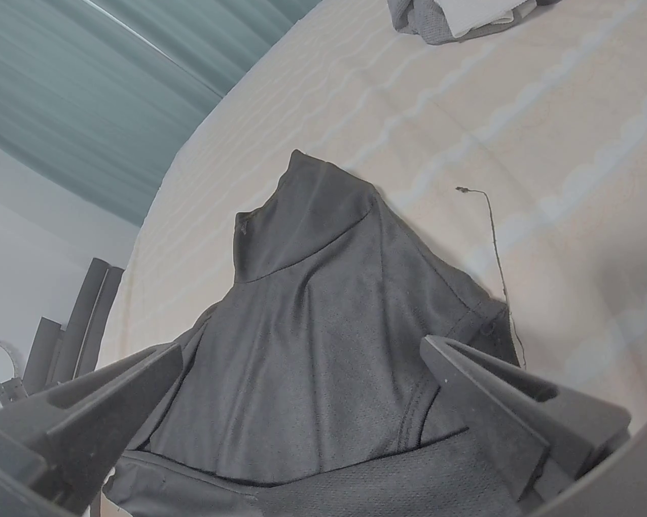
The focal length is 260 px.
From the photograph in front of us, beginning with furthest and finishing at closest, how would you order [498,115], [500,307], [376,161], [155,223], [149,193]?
[149,193]
[155,223]
[376,161]
[498,115]
[500,307]

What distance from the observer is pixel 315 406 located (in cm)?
17.0

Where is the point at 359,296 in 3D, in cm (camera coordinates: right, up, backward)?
(2.5, -2.6, -18.0)

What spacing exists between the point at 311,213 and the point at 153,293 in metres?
0.505

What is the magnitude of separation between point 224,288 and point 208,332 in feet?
0.212

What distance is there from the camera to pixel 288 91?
0.465 meters

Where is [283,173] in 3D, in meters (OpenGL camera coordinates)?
(-0.048, 0.104, -0.309)

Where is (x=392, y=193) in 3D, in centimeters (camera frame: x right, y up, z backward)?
(5.5, 5.0, -20.2)

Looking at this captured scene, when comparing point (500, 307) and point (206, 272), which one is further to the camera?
point (206, 272)

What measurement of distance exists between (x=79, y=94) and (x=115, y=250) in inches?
55.73

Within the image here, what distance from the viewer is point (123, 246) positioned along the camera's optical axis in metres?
2.092

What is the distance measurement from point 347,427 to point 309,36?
0.826 metres

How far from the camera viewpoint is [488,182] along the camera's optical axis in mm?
153

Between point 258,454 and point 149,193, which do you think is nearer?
point 258,454

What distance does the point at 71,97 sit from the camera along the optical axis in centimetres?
105.3

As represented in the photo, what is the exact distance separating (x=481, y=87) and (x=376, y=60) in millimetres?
176

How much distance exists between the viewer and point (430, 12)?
0.204 meters

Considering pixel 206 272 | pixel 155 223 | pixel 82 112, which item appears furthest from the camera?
pixel 82 112

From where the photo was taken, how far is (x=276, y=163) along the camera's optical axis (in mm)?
359

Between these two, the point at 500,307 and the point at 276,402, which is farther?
the point at 276,402

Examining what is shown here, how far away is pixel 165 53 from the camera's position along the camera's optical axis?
1013 millimetres

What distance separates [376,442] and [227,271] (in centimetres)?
26.4

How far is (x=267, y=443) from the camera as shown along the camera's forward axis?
18.1 centimetres
